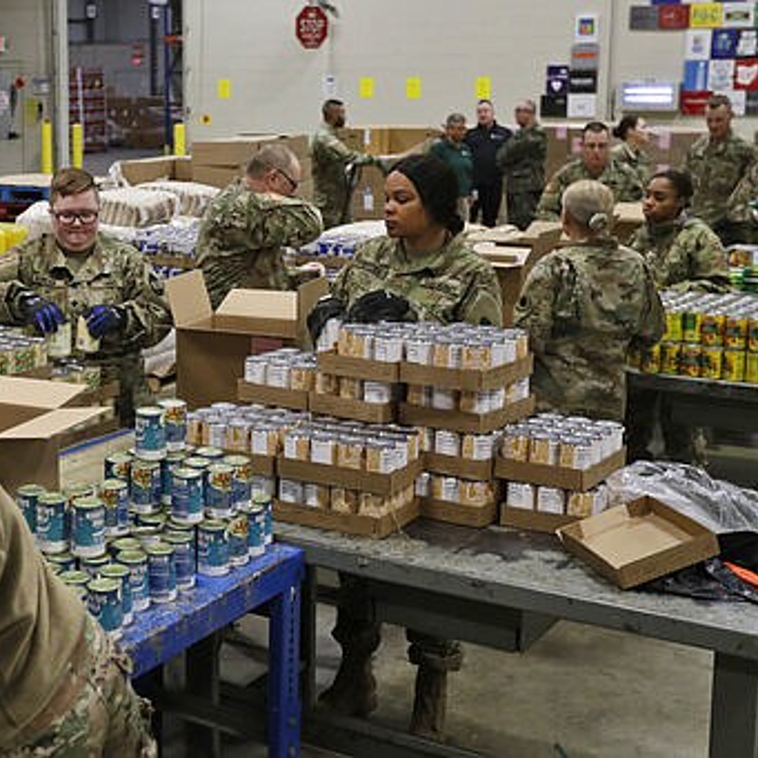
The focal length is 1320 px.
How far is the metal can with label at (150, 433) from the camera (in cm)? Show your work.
Edge pixels: (151, 406), (150, 460)
True span ≈ 13.7 cm
Span in pixels = √((151 − 150)² + (460 − 406)²) = 54 px
Depth = focal length × true span / span in pixels = 1320 × 13.7 / 54 = 334.9 cm
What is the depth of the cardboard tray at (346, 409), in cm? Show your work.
Edge pixels: (308, 403), (396, 414)
True span ≈ 24.7 cm
Span in pixels = √((396 − 308)² + (414 − 403)²) = 89 px
Depth = focal length × true span / span in pixels = 1320 × 24.7 / 89 = 366.3 cm
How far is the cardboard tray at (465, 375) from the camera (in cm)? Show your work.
Edge pixels: (399, 379), (532, 371)
True span ≈ 35.9 cm
Span in pixels = √((532 − 399)² + (379 − 371)²) = 133 px
Depth = focal length × true span / span in pixels = 1320 × 35.9 / 133 = 356.3 cm
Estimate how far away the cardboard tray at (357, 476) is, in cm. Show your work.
Edge pixels: (277, 473), (416, 479)
True span ≈ 37.5 cm
Span in pixels = √((416 − 277)² + (479 − 473)²) = 139 px
Depth = focal length × true span / span in pixels = 1320 × 37.5 / 139 = 356.1 cm
